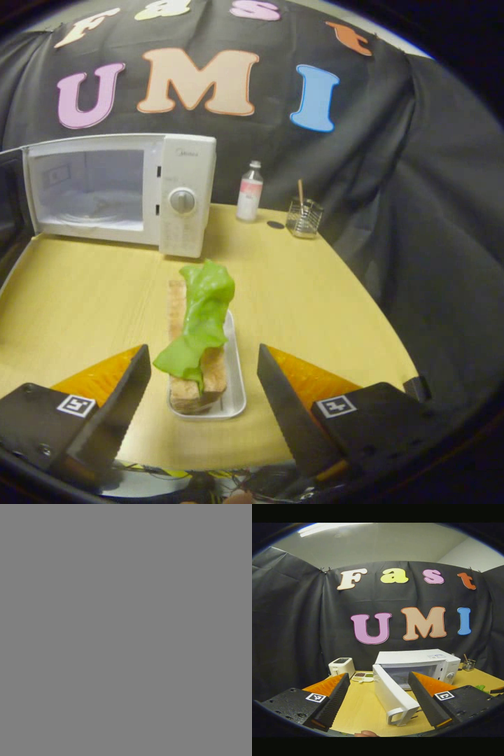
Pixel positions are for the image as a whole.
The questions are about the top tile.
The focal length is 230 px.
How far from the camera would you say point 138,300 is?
30.8 centimetres

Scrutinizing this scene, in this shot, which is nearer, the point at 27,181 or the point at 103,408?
the point at 103,408

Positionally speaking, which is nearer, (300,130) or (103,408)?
(103,408)

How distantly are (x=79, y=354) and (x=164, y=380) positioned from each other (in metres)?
0.119

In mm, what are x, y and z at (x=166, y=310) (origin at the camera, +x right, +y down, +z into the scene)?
(-125, 100, 308)

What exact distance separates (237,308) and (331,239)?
0.694 metres

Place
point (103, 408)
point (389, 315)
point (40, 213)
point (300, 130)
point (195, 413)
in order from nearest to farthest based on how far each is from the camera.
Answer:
1. point (103, 408)
2. point (195, 413)
3. point (40, 213)
4. point (300, 130)
5. point (389, 315)

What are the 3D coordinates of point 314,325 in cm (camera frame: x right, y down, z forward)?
(11.1, 13.7, 35.2)

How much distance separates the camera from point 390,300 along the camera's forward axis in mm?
789

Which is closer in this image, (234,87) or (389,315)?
(234,87)

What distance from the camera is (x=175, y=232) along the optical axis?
0.387 meters

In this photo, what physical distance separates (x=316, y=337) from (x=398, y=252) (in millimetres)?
654

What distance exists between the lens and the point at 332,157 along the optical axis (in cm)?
69.5

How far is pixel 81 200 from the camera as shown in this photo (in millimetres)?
402

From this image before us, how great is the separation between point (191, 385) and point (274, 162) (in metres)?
0.728

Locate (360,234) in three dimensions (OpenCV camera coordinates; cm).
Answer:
(46.5, -8.2, 87.6)

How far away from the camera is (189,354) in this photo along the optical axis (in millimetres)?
141

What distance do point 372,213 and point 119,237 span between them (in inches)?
35.49

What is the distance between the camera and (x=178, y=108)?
1.747 feet

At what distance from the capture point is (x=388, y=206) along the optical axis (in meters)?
0.772

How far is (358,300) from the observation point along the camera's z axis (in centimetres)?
44.2

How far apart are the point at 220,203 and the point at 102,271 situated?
498 millimetres

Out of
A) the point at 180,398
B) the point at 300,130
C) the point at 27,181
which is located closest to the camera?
the point at 180,398
